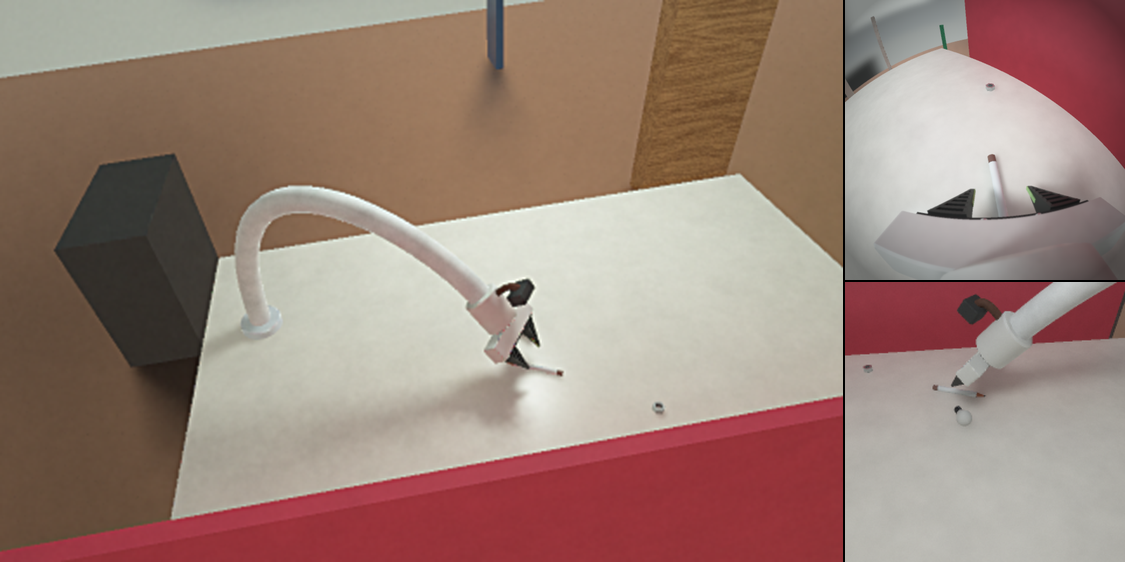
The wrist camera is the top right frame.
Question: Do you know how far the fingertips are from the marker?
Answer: Something like 2.7 centimetres.

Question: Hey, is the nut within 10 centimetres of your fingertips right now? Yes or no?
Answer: No.

